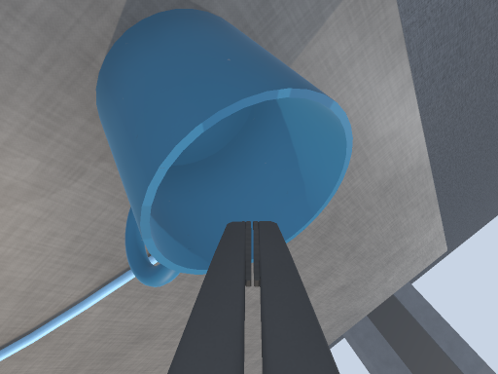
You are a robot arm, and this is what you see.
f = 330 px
The off-center distance of the point at 216,147 from the gripper centerline is 0.9 in to the left.
The off-center distance of the point at 16,18 from the gripper centerline is 3.5 in to the left.
The off-center distance of the mug at 231,160 from the gripper centerline is 0.5 in to the left.
The off-center distance of the point at 330,170 from the gripper centerline is 1.4 in to the right.
The mug at 231,160 lies ahead of the gripper tips, along the gripper axis, by 2.9 in.
